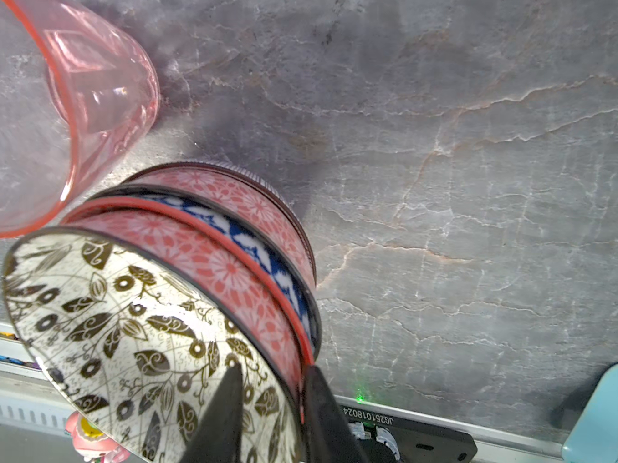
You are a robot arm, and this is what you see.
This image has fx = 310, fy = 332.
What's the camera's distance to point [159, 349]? Close to 143 mm.
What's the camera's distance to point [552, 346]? Close to 254 mm.
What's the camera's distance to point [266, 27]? Close to 150 mm.
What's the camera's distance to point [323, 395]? Close to 82 mm.
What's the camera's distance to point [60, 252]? Close to 100 mm.
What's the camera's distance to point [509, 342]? Close to 252 mm.
